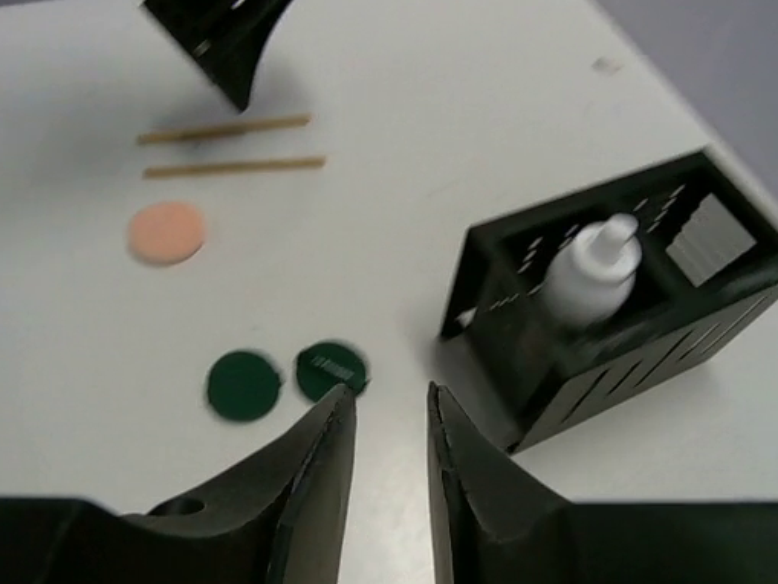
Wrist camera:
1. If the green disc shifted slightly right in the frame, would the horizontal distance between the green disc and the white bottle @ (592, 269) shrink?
yes
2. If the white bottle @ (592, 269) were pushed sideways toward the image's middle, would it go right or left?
left
